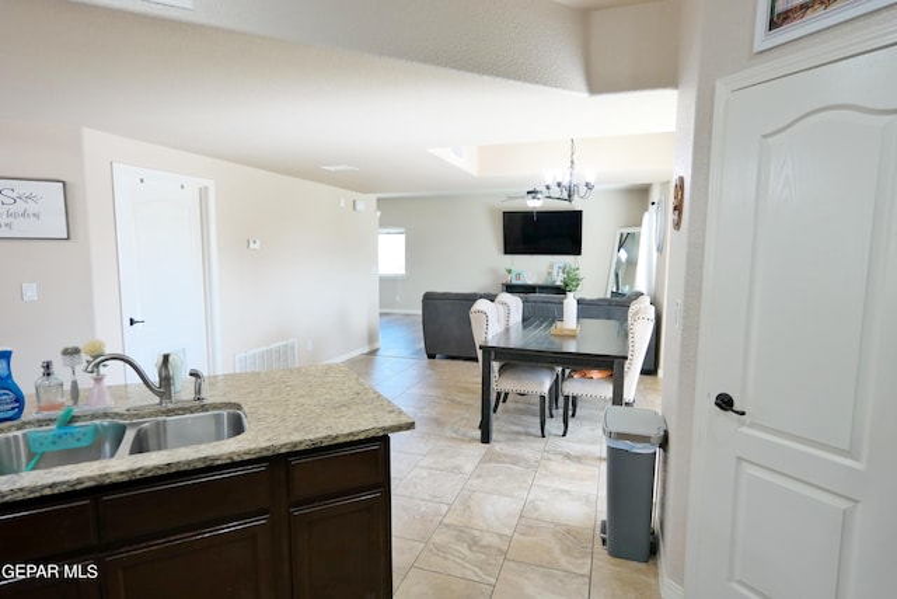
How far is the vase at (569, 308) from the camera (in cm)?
424.2
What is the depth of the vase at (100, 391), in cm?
175.2
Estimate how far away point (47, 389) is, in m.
1.720
